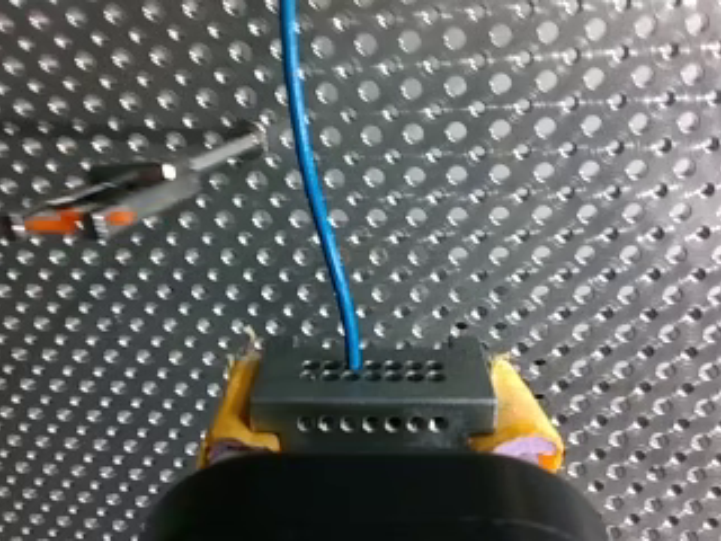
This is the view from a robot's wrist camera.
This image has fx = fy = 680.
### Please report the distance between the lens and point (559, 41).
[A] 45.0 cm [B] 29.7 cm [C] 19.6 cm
[B]

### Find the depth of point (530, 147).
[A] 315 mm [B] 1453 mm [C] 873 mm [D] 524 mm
[A]

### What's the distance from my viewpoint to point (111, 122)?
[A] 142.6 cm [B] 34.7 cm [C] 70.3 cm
[B]

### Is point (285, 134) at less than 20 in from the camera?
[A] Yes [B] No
[A]

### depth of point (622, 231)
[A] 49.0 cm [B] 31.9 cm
[B]

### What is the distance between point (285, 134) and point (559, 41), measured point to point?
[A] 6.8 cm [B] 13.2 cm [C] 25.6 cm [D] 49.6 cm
[B]

